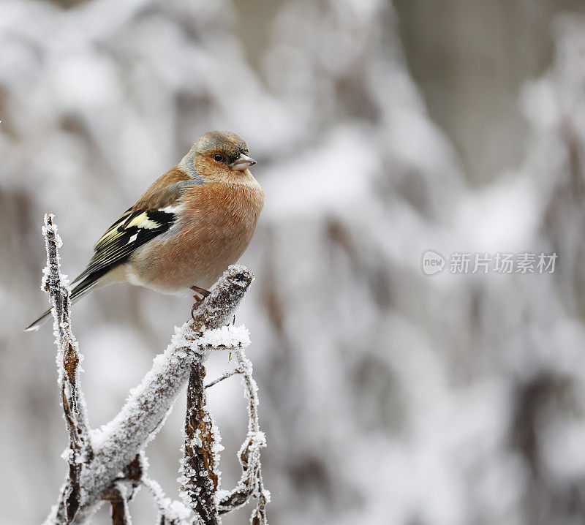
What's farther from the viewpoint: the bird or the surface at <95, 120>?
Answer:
Looks like the surface at <95, 120>.
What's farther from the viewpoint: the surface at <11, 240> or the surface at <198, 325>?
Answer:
Looks like the surface at <11, 240>.
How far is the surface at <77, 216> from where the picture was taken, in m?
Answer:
I'd say 0.605 metres.
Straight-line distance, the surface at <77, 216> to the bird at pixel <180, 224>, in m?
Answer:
Approximately 0.206 metres.
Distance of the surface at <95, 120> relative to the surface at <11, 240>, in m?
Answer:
That's roughly 0.101 metres.
